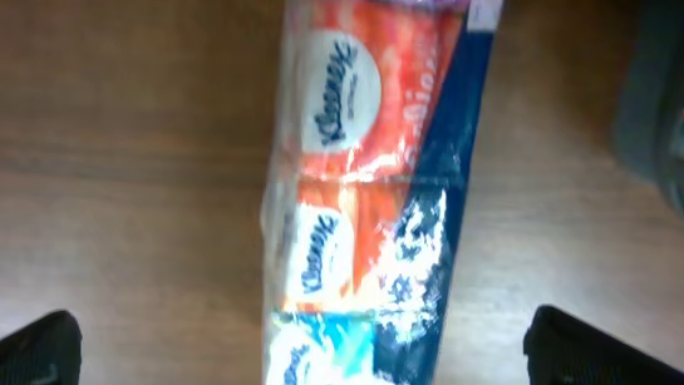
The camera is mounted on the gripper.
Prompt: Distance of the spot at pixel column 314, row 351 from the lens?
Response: 0.158 m

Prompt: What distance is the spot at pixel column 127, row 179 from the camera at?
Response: 0.182 m

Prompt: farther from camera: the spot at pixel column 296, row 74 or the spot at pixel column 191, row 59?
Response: The spot at pixel column 191, row 59

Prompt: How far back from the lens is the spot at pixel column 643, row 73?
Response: 0.195 m

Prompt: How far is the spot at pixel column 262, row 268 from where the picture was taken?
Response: 0.206 m

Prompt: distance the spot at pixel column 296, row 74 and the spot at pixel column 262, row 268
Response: 0.113 m

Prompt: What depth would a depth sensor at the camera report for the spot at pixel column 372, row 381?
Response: 0.167 m

